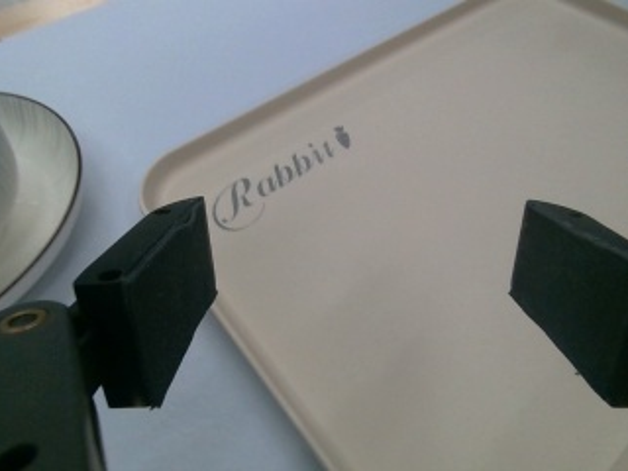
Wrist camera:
which is nearer, the tray located at (430,244) or the point at (36,332) Going with the point at (36,332).
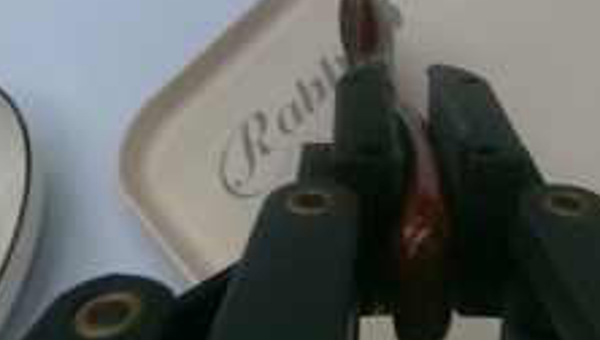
which is nearer, the point at (498,203) or the point at (558,66) Going with the point at (498,203).
